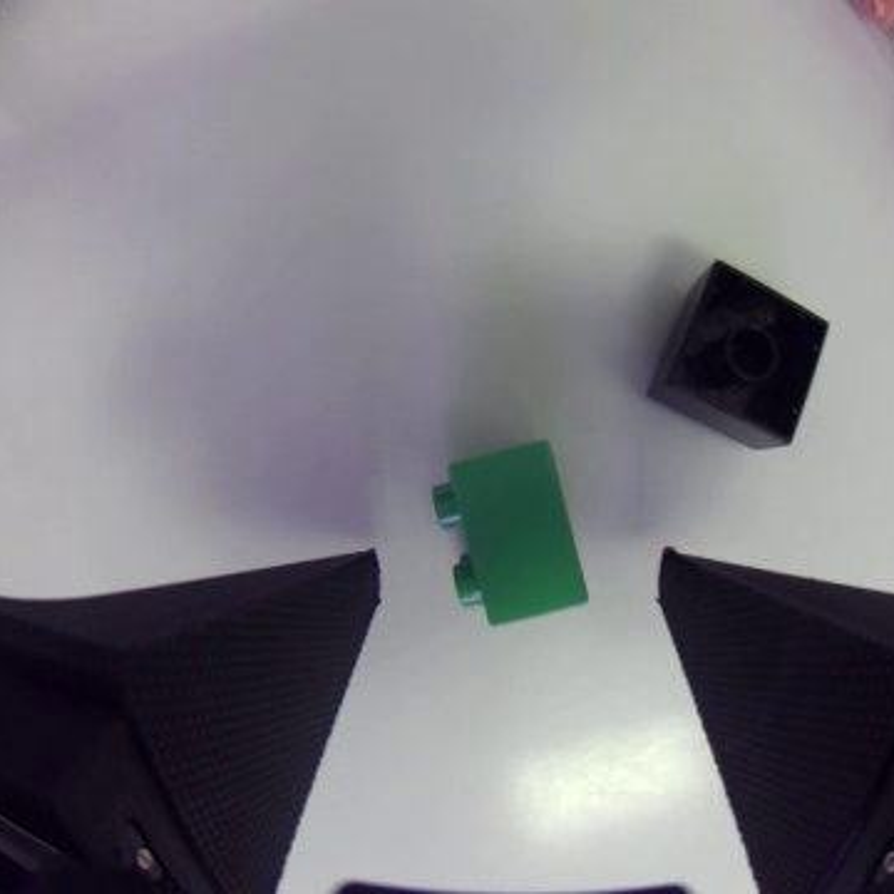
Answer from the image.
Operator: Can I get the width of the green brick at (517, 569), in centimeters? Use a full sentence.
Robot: To fit around the green brick at (517, 569), the fingers should spread 1.8 cm.
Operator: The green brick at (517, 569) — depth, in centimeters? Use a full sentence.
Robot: The green brick at (517, 569) appears at a camera distance of 10.0 cm.
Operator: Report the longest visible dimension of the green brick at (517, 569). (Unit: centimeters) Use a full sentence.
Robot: The overall length of the green brick at (517, 569) works out to 3.1 cm.
